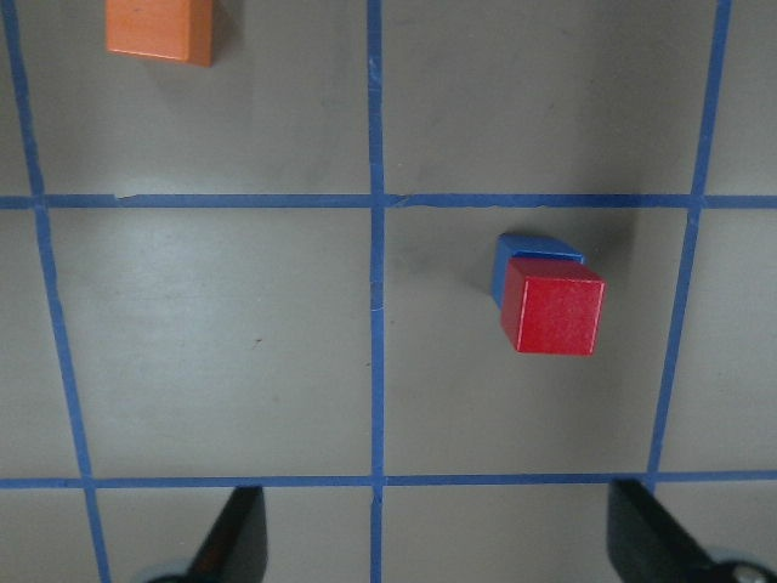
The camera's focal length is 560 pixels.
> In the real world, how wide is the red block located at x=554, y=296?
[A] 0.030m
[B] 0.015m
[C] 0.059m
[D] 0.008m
C
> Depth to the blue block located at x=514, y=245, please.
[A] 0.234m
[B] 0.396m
B
